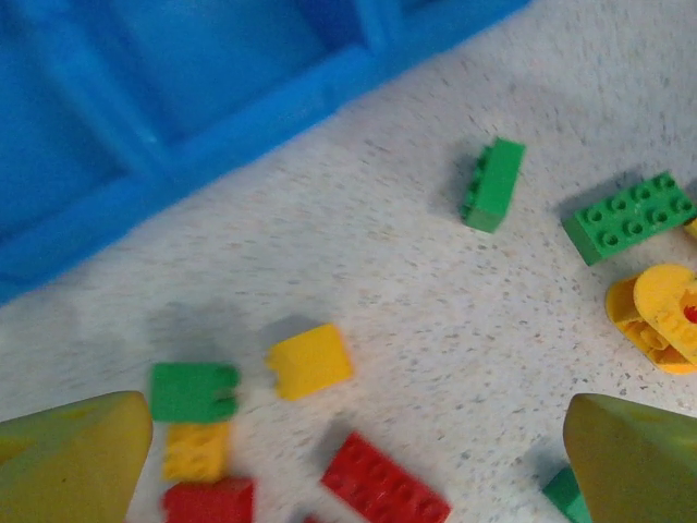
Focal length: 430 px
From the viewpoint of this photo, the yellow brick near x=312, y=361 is 22.8 centimetres away.
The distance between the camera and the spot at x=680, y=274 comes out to 22.3 centimetres.
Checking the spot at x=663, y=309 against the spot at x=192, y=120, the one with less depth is the spot at x=663, y=309.
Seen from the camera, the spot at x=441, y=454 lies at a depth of 23.9 centimetres.
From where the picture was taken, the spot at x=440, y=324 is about 25.8 centimetres away.
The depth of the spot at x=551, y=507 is 22.7 centimetres.
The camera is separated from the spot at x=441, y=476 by 23.6 centimetres.
